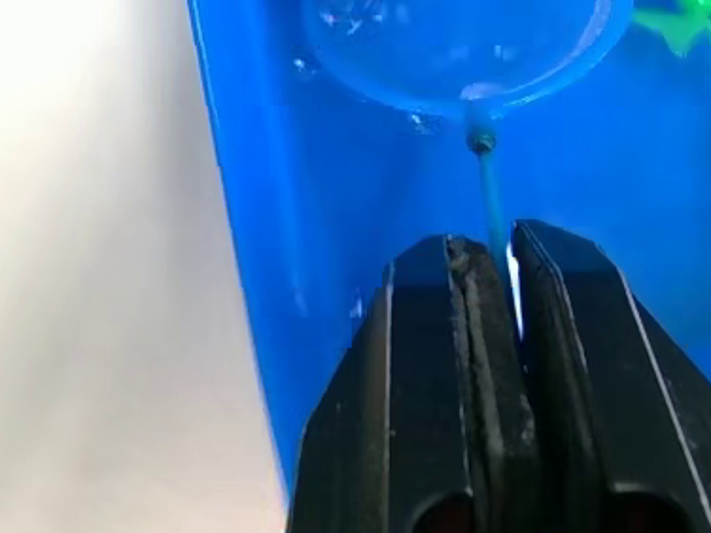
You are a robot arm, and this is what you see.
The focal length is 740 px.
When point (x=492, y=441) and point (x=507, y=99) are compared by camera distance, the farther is point (x=507, y=99).
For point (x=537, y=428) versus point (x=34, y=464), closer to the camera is point (x=537, y=428).
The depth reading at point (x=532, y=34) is 150 millimetres.
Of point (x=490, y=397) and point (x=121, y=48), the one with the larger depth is point (x=121, y=48).
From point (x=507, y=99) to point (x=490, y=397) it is 93 millimetres.
